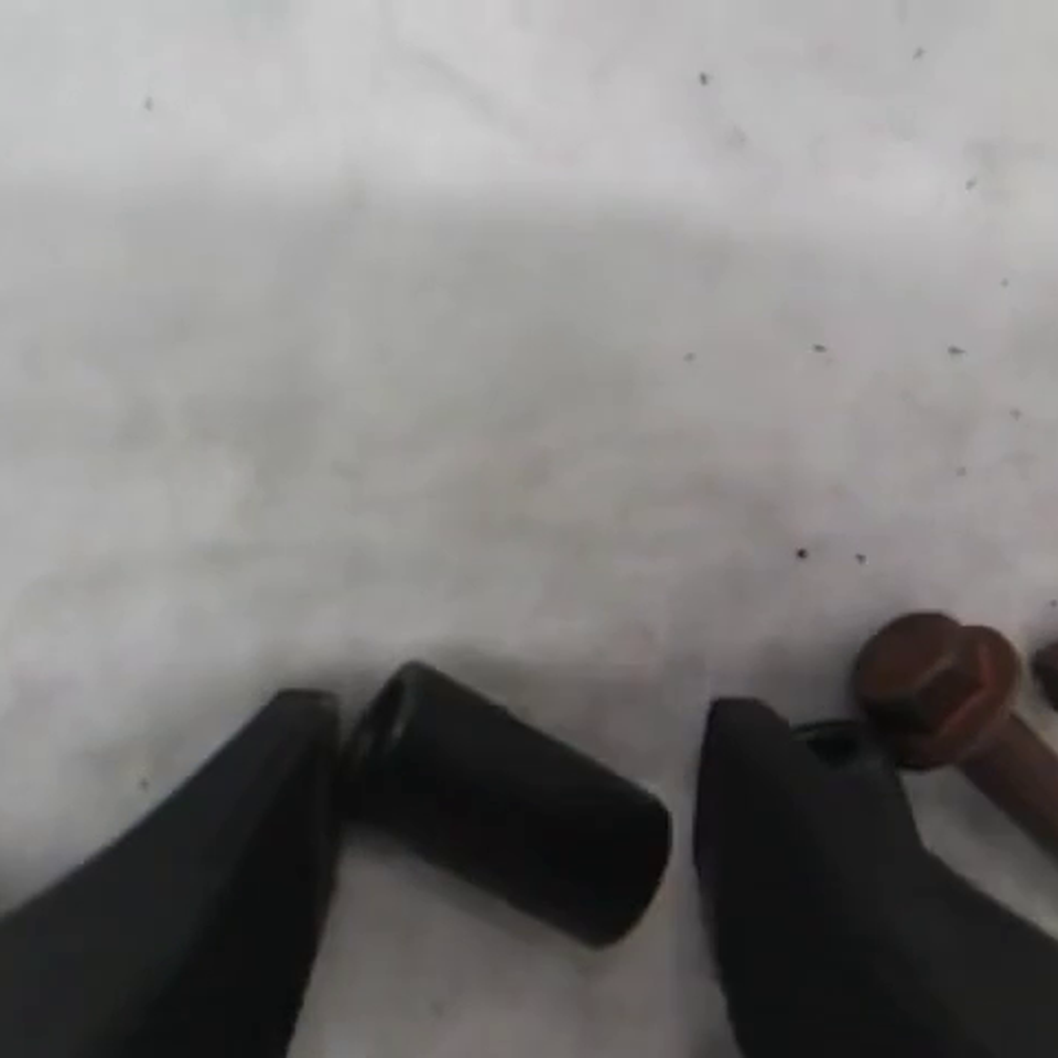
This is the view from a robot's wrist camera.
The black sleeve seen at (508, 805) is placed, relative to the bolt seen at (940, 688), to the left in this shot.
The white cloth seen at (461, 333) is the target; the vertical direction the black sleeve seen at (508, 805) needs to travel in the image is up.
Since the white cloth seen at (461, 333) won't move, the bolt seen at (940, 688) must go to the left in the image to meet it.
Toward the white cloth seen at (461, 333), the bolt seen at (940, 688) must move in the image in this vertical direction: up.
